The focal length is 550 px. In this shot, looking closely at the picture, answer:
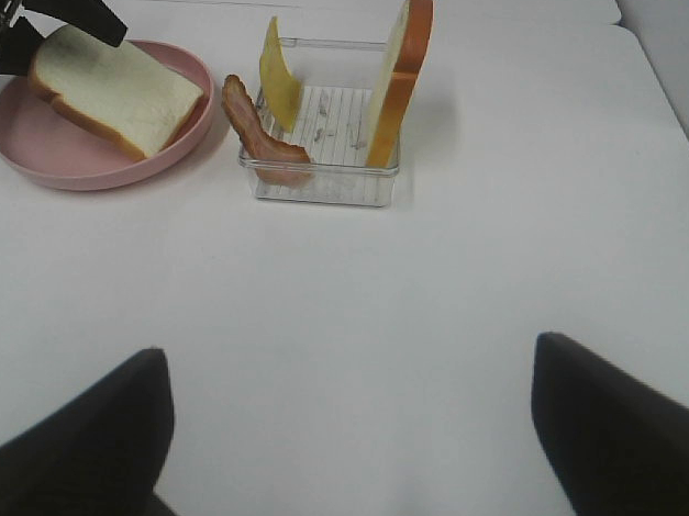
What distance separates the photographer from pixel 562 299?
1.391 ft

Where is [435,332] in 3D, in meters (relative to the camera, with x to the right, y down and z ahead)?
(0.067, 0.054, 0.405)

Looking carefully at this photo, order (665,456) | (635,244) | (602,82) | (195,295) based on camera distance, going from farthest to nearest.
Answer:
(602,82) → (635,244) → (195,295) → (665,456)

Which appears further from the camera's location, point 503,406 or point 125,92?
point 125,92

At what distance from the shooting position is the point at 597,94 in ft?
1.903

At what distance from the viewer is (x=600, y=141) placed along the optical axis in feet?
1.756

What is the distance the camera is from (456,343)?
39.9 centimetres

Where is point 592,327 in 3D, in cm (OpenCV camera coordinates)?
(18.2, 5.1, 40.9)

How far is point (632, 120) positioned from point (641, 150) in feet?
0.154

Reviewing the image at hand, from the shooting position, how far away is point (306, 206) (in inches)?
18.89

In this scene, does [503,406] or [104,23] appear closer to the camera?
[503,406]

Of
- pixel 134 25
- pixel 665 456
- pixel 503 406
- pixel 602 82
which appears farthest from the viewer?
pixel 134 25

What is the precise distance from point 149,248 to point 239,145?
14.0cm

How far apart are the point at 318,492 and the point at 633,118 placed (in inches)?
18.64

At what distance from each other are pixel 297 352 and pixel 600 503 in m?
0.307

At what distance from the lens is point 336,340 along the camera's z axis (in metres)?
0.399

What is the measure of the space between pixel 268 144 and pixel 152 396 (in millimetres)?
371

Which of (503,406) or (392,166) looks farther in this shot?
(392,166)

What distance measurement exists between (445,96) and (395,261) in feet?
0.756

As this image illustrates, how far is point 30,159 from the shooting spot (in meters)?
0.502

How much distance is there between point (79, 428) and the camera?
0.086m

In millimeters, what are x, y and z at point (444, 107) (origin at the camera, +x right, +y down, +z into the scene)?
(104, -157, 566)

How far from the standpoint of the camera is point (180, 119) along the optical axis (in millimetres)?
522
